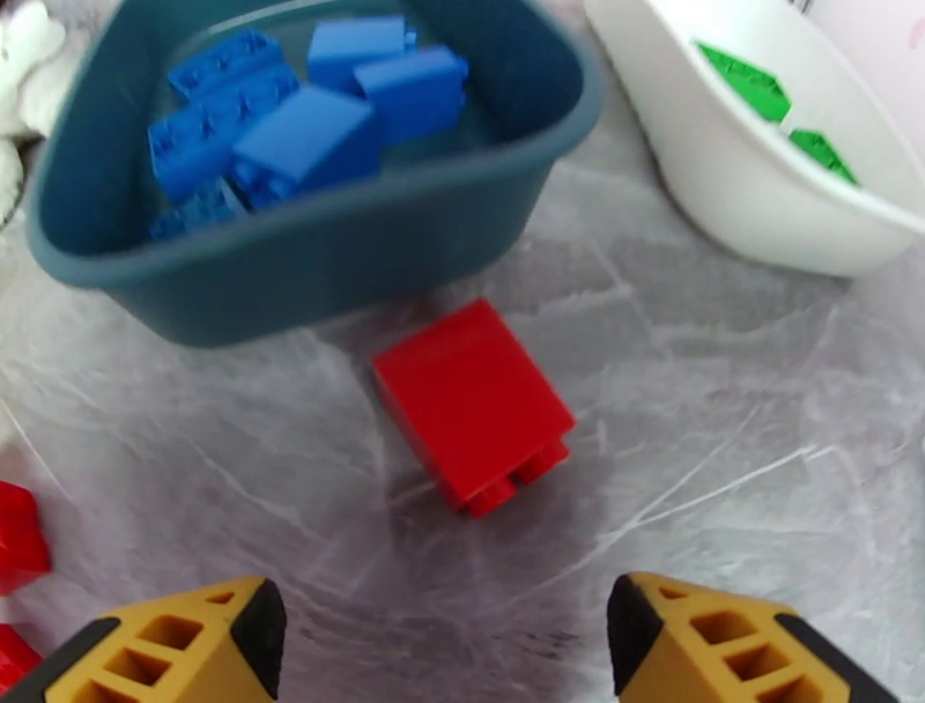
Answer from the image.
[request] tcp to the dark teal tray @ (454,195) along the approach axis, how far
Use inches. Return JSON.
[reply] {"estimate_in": 1.7}
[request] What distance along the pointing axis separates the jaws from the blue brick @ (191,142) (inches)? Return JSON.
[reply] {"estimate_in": 4.3}
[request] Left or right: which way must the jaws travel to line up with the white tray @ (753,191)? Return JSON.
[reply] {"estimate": "right"}
